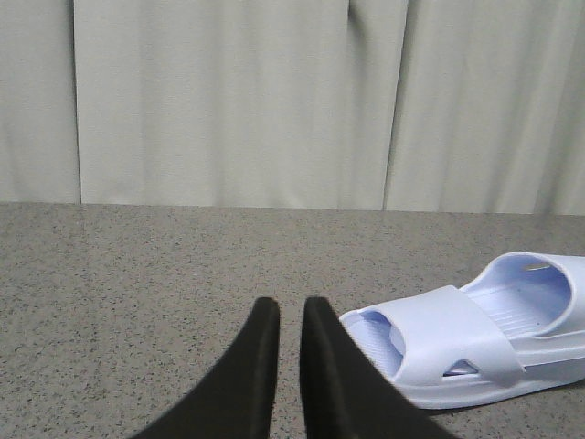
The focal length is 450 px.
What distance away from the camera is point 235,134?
2.050 feet

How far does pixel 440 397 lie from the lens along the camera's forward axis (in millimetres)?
318

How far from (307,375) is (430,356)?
0.813ft

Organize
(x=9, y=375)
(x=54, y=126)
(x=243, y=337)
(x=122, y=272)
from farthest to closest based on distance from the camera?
(x=54, y=126), (x=122, y=272), (x=9, y=375), (x=243, y=337)

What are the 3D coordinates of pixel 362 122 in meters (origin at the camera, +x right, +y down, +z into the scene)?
(0.099, -0.114, 0.645)

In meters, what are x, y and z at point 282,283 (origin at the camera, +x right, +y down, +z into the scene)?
(-0.011, 0.087, 0.482)

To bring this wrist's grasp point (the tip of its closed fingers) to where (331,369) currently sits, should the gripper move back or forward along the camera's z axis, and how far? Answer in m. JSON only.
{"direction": "back", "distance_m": 0.036}

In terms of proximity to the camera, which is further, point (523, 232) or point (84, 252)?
point (523, 232)

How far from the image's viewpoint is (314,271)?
0.510 metres

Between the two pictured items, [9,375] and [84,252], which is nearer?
[9,375]

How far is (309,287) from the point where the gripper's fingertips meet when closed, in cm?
36.6

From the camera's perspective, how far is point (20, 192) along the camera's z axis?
1.960 ft

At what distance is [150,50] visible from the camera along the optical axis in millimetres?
556

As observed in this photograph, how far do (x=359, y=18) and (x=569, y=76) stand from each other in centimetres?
34.6

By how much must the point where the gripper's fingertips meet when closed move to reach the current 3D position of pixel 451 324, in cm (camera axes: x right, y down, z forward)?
(11.8, 5.8, 22.1)

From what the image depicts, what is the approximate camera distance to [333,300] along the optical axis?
1.507 feet

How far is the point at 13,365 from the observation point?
33.8 cm

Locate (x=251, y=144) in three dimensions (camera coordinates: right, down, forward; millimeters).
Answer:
(-58, -80, 634)

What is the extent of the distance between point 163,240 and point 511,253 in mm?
377

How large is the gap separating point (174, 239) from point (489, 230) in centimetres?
44.9

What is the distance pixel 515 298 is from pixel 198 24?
466 millimetres

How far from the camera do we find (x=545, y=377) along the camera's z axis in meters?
0.346

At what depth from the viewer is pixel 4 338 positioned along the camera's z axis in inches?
14.34

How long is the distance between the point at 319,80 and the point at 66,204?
0.380 m

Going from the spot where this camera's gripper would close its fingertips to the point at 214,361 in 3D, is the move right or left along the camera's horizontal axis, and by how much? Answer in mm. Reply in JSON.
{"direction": "left", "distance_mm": 63}

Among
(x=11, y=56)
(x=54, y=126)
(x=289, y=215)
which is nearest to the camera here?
(x=11, y=56)

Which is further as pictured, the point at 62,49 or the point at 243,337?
the point at 62,49
